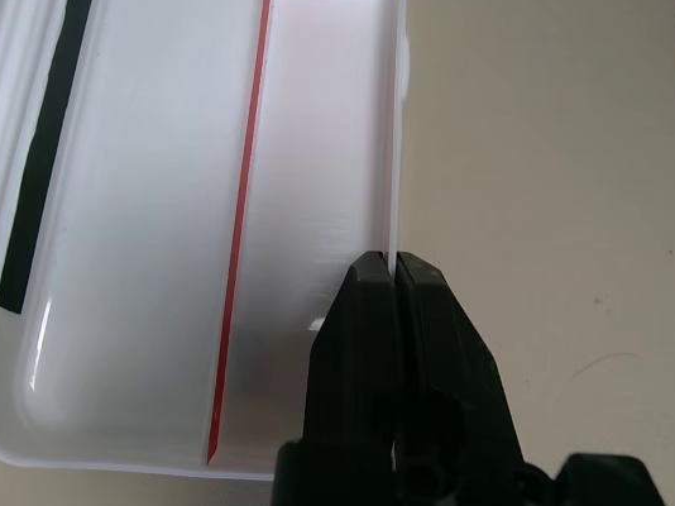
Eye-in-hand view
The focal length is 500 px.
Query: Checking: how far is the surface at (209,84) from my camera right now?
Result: 0.134 m.
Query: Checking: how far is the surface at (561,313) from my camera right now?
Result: 0.122 m.
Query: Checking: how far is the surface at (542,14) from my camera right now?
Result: 0.146 m.
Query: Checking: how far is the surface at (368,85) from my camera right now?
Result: 0.139 m.
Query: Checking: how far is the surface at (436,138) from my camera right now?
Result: 0.137 m.
